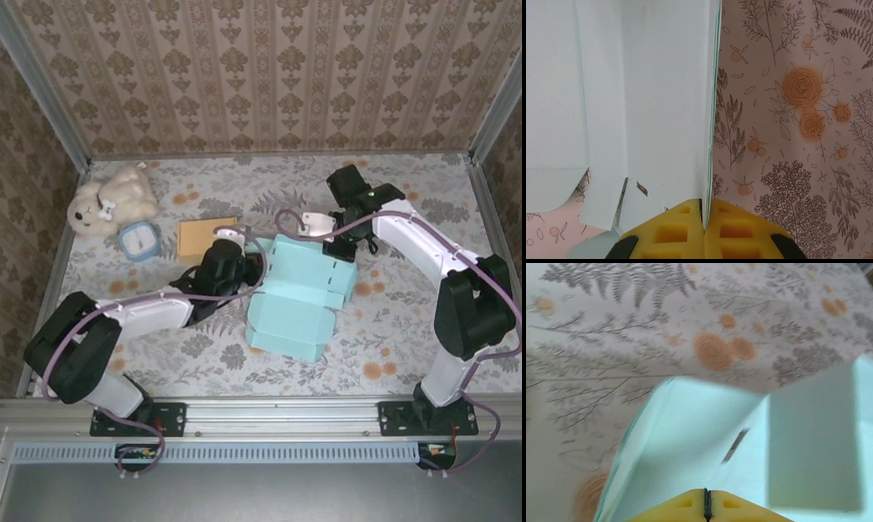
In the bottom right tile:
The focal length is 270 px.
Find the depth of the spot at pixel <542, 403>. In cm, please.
Its depth is about 18.5 centimeters.
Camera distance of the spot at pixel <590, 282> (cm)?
Roughly 25.4 centimeters from the viewpoint.
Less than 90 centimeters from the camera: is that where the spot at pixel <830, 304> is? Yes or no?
yes
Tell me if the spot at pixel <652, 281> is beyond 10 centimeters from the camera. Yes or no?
yes
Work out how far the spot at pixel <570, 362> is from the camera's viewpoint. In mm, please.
Roughly 208 millimeters.
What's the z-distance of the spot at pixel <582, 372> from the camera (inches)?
The spot at pixel <582, 372> sits about 8.2 inches away.
